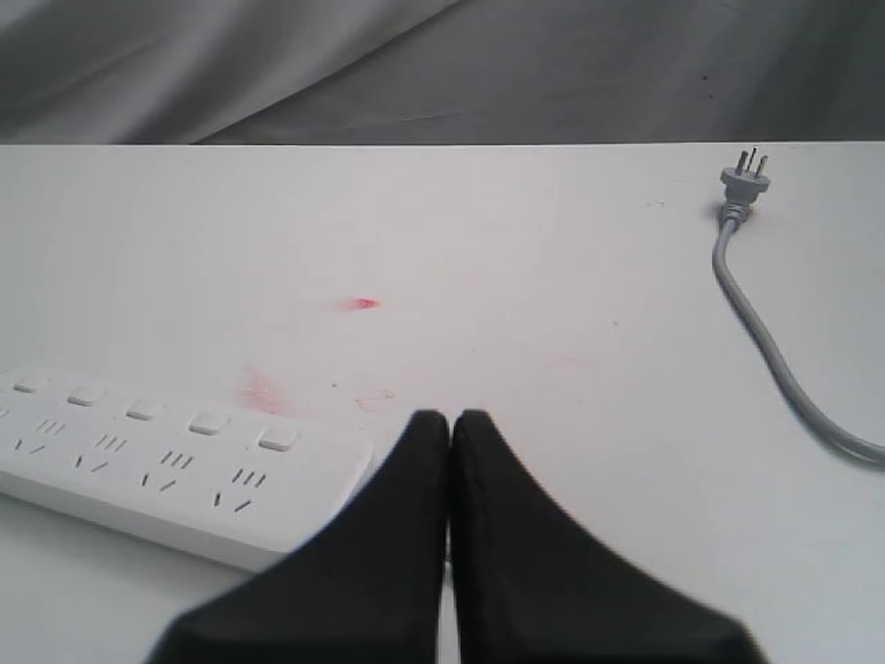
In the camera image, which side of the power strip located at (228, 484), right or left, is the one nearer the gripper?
Right
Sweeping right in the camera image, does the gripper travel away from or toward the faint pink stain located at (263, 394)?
Away from
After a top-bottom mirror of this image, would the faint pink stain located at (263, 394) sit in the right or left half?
Left
